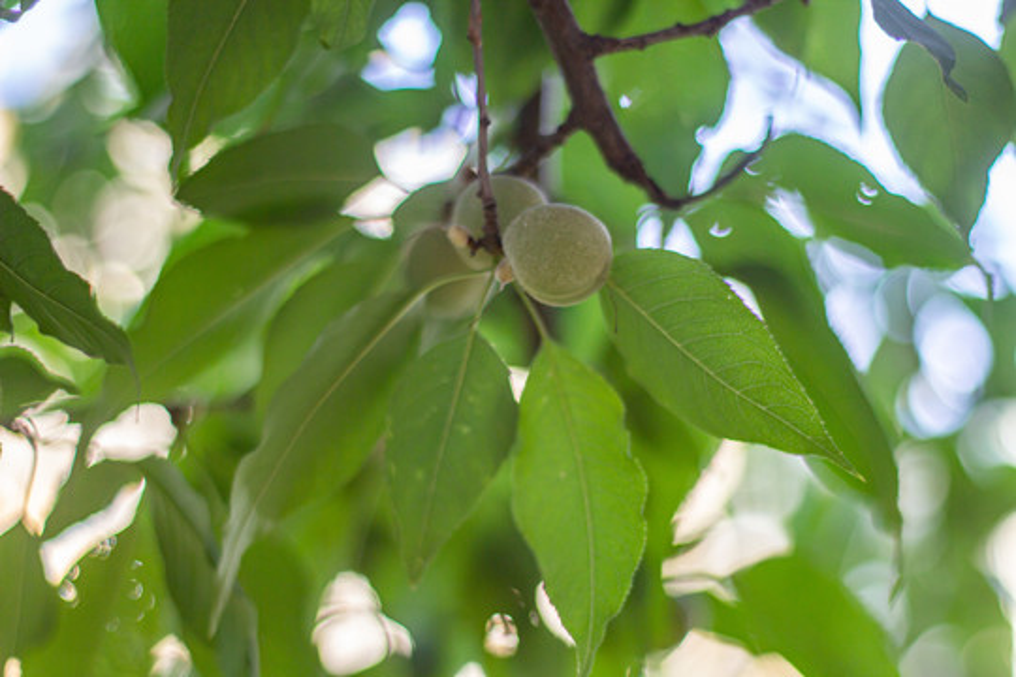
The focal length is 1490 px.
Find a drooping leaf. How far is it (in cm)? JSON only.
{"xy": [318, 424], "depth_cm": 38.0}
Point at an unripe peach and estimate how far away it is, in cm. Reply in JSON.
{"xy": [557, 252], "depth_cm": 34.1}
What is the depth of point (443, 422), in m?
0.372
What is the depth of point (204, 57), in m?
0.337
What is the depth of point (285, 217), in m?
0.400
